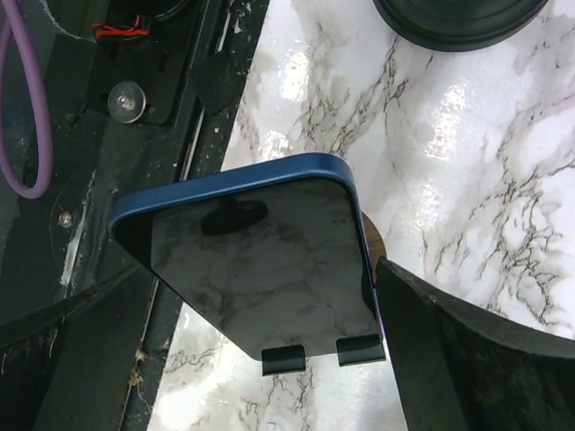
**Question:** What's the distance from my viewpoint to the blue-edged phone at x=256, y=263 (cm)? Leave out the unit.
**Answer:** 13

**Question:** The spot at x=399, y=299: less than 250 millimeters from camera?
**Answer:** Yes

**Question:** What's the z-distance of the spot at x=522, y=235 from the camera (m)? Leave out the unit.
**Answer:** 0.24

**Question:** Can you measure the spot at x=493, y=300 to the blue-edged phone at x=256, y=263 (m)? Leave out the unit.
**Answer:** 0.18

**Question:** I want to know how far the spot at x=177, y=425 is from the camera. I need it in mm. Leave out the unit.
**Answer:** 280

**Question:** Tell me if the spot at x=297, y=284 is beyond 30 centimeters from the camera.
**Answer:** No

